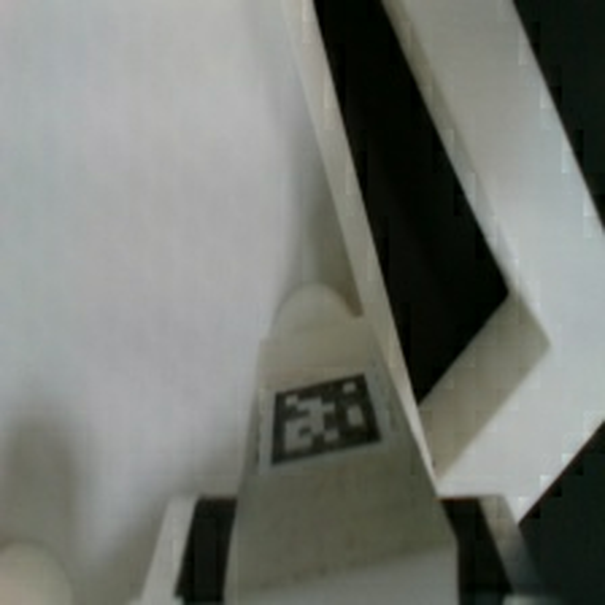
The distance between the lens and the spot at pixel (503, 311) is 13.1 centimetres.
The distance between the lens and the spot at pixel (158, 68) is 12.4 centimetres.
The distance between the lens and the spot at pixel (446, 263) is 13.5 centimetres.
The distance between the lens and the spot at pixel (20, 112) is 12.6 centimetres.
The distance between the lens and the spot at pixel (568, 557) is 15.3 centimetres.
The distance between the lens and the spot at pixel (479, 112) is 10.7 centimetres.
